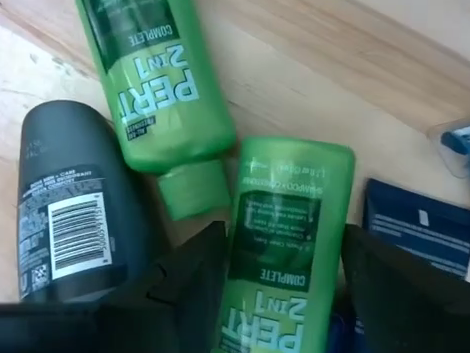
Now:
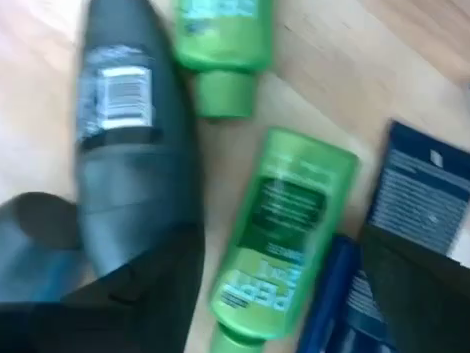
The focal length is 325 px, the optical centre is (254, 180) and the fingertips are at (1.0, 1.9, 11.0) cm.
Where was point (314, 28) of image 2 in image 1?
[263, 99]
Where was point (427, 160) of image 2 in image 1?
[412, 220]
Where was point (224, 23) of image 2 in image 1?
[168, 116]
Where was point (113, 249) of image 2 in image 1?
out of view
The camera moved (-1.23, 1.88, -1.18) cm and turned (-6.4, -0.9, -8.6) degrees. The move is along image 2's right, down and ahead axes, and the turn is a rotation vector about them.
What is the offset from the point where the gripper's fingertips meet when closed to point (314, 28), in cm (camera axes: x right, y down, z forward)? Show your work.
Same point in image 1: (263, 99)
Lens distortion: small
With the camera's turn undone = (263, 99) rotated by (6.4, 0.9, 8.6) degrees = (284, 62)
Parallax in y = 62 - 28 = 34 px
Pixels from centre = 62 - 180 = -118 px
Depth = (focal length * move down - pixels from centre * move ahead) / parallax = (325 * 1.88 - (-118) * (-1.18)) / 34 = (611 - 139.24) / 34 = 471.76 / 34 = 13.9 cm
Right of the camera = (x - centre x) * depth / focal length = (314 - 254) * 13.9 / 325 = 2.6 cm
Down from the camera = (y - centre y) * depth / focal length = (28 - 180) * 13.9 / 325 = -6.5 cm
From the fingertips = (right, down, depth) - fingertips = (2.6, -6.5, 13.9) - (1.0, 1.9, 11.0) = (1.6, -8.4, 2.9) cm
Is that point where the fingertips would close? no
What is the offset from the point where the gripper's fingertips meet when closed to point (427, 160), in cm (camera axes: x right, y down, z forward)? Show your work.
Same point in image 1: (412, 220)
Lens distortion: small
With the camera's turn undone = (412, 220) rotated by (6.4, 0.9, 8.6) degrees = (411, 207)
Parallax in y = 207 - 160 = 47 px
Pixels from centre = 207 - 180 = 27 px
Depth = (focal length * move down - pixels from centre * move ahead) / parallax = (325 * 1.88 - 27 * (-1.18)) / 47 = (611 - (-31.86)) / 47 = 642.86 / 47 = 13.7 cm
Right of the camera = (x - centre x) * depth / focal length = (427 - 254) * 13.7 / 325 = 7.3 cm
Down from the camera = (y - centre y) * depth / focal length = (160 - 180) * 13.7 / 325 = -0.8 cm
From the fingertips = (right, down, depth) - fingertips = (7.3, -0.8, 13.7) - (1.0, 1.9, 11.0) = (6.3, -2.7, 2.7) cm
Is that point where the fingertips would close? no
